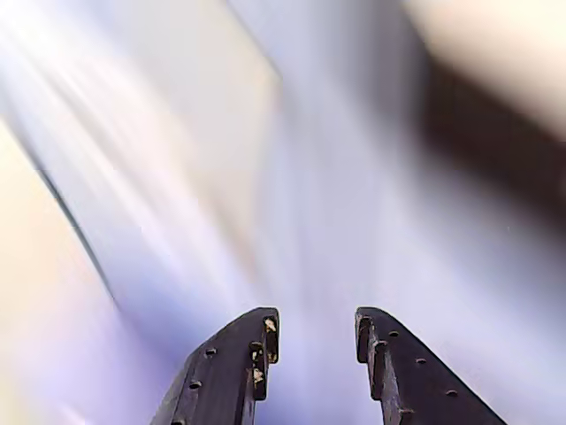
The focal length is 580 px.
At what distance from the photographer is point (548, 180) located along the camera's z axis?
0.205 m

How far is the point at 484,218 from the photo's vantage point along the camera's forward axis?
0.755 ft

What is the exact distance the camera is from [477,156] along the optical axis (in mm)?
218

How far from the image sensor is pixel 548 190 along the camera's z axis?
20.7 centimetres

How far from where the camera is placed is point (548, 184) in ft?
0.676

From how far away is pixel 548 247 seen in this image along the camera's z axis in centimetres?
21.9

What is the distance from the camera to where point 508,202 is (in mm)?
220

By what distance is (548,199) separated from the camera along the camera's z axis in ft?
0.686

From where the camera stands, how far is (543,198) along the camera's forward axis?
21.0 centimetres
